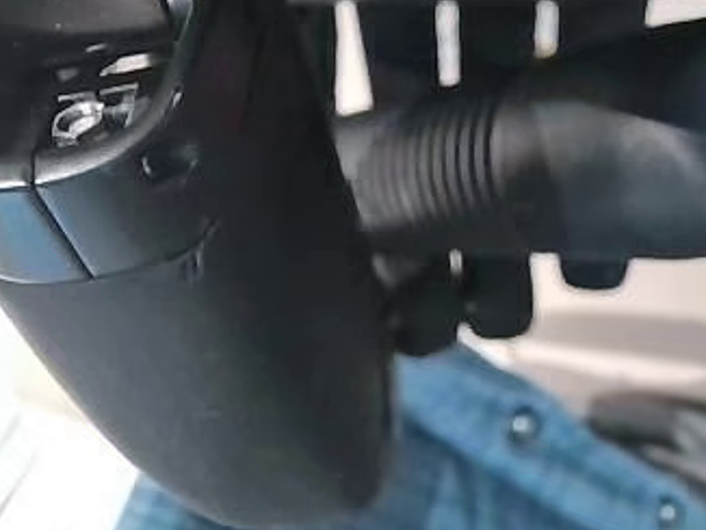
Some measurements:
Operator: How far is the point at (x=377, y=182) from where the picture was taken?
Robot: The camera is 99 mm from the point at (x=377, y=182).
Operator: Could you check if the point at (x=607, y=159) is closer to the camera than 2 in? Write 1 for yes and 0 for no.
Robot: 0
